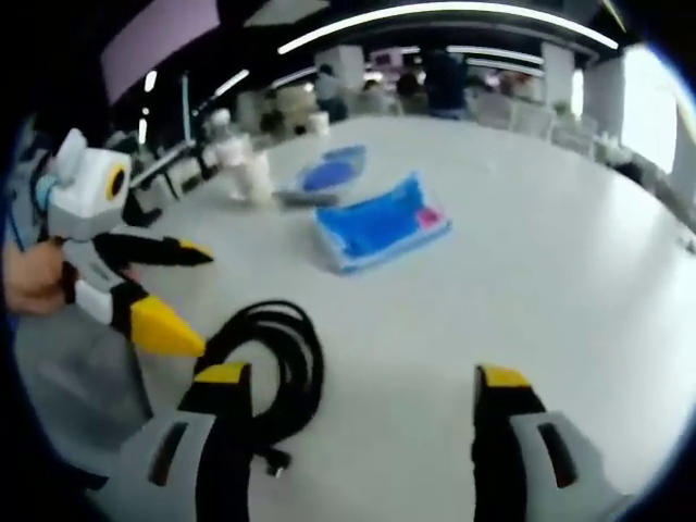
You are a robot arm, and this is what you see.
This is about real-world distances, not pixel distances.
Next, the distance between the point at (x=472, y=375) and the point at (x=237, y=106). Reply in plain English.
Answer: distance from the point at (x=472, y=375) to the point at (x=237, y=106) is roughly 5539mm
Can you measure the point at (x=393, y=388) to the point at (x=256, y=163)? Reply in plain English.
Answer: The distance of the point at (x=393, y=388) from the point at (x=256, y=163) is about 334mm.
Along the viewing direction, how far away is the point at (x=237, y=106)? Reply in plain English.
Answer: Relative to the camera, the point at (x=237, y=106) sits at a depth of 3538mm.
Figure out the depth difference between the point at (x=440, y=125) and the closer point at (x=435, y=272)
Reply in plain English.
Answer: Relative to the point at (x=435, y=272), the point at (x=440, y=125) is further back by 501mm.
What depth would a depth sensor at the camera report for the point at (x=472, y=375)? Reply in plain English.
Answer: The point at (x=472, y=375) lies at roughly 123mm from the camera.
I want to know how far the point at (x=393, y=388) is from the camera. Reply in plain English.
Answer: The point at (x=393, y=388) lies at roughly 127mm from the camera.
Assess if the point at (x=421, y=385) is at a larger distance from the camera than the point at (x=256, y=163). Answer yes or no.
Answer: No
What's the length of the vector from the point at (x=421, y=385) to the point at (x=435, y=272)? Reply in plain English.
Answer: The point at (x=435, y=272) lies at a distance from the point at (x=421, y=385) of about 99mm.
